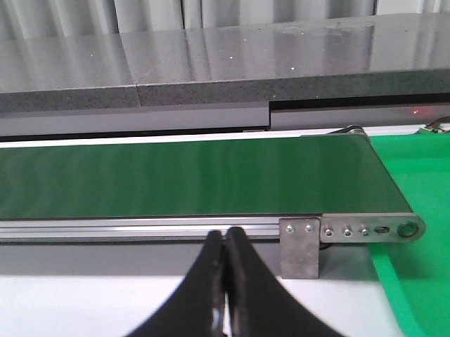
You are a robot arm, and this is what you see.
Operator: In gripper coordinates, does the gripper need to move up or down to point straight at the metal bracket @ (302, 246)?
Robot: down
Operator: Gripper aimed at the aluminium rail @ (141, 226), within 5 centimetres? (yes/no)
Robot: no
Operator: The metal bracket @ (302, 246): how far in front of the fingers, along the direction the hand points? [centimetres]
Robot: 16.2 centimetres
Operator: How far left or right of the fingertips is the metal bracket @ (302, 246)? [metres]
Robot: 0.066 metres right
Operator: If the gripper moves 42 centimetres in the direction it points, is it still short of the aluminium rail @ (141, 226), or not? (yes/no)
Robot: no
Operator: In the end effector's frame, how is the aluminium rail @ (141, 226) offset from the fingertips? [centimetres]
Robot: 7.8 centimetres left; 9.6 centimetres down; 17.6 centimetres forward
